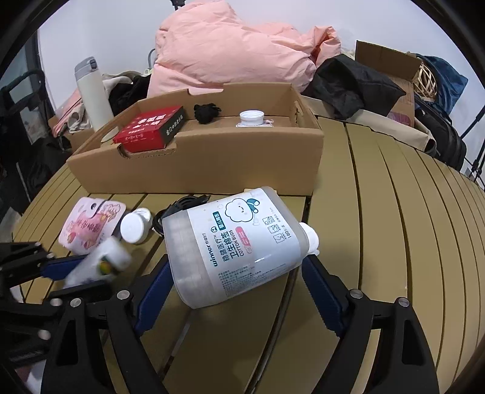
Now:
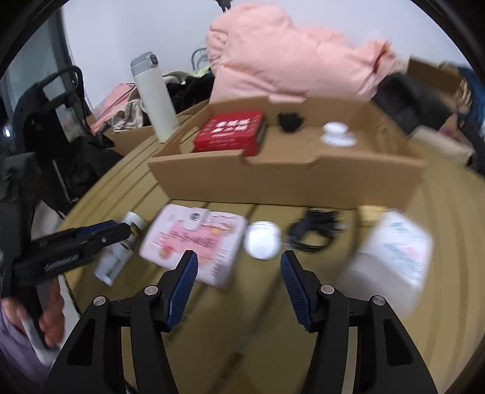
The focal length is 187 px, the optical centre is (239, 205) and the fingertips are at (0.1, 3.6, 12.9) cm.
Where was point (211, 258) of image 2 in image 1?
[95, 241]
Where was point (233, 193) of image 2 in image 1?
[125, 184]
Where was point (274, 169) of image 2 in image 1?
[148, 157]
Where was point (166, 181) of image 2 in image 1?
[82, 177]
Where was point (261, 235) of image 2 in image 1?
[131, 220]
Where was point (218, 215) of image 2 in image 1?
[109, 204]
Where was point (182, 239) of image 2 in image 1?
[82, 226]
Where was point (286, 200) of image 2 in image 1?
[176, 188]
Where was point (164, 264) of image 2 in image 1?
[68, 247]
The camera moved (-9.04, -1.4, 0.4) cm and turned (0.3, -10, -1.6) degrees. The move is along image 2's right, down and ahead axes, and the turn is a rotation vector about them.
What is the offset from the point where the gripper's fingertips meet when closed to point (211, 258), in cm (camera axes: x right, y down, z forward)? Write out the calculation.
In image 1: (95, 241)
Lens distortion: too large to triangulate
Depth by eye ≈ 15.7 cm
Right of the camera ≈ -2.4 cm
Down from the camera ≈ 4.6 cm
Offset = (right, down, depth) - fingertips = (-2.4, 4.6, 15.7) - (0.1, 3.6, 12.9) = (-2.5, 1.0, 2.8) cm
Between the fingers? no
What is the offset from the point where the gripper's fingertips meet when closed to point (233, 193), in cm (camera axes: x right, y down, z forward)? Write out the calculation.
In image 1: (125, 184)
Lens distortion: too large to triangulate
Depth by eye ≈ 20.3 cm
Right of the camera = (x - centre x) * depth / focal length = (233 - 239) * 20.3 / 187 = -0.7 cm
Down from the camera = (y - centre y) * depth / focal length = (193 - 205) * 20.3 / 187 = -1.3 cm
Offset = (right, down, depth) - fingertips = (-0.7, -1.3, 20.3) - (0.1, 3.6, 12.9) = (-0.8, -4.9, 7.4) cm
Between the fingers? no
